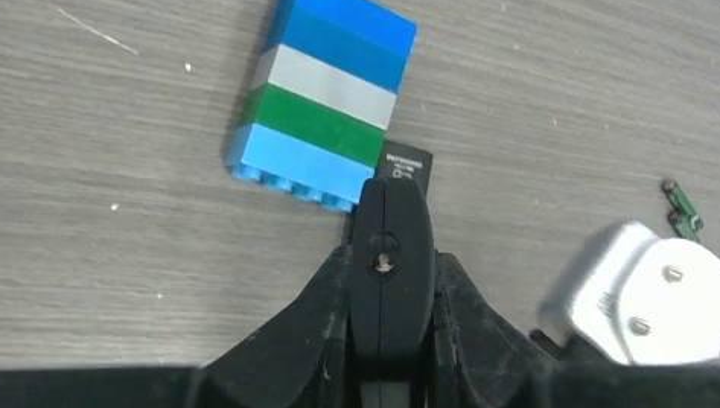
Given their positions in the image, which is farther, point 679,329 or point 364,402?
point 679,329

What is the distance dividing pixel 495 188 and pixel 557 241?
5.9 centimetres

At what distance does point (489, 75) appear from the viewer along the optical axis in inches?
15.25

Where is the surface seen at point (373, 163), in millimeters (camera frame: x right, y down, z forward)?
(7, -20, 321)

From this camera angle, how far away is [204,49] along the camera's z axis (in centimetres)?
31.9

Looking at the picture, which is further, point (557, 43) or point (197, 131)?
point (557, 43)

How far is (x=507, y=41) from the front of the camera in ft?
1.288

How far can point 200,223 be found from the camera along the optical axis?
0.319 metres

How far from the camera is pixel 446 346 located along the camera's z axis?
3.49 inches

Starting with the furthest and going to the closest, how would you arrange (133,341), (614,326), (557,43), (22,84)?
(557,43)
(133,341)
(22,84)
(614,326)

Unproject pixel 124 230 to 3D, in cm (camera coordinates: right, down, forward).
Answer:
(-10.6, 1.2, 30.5)

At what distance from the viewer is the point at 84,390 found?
35 mm

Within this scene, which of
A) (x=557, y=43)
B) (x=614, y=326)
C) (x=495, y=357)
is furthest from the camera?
(x=557, y=43)

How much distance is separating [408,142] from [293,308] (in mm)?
268

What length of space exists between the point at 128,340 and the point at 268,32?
161mm

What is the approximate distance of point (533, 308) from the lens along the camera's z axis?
403mm

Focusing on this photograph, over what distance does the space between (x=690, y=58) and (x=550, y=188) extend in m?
0.164

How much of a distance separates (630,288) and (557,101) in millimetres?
248

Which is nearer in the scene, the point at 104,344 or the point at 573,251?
the point at 104,344

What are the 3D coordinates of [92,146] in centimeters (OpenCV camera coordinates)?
(-11.8, -2.6, 29.9)

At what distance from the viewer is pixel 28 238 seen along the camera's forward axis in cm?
29.0

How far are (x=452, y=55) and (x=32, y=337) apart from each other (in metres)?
0.255

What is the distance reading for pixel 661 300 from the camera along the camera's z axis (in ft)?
0.606
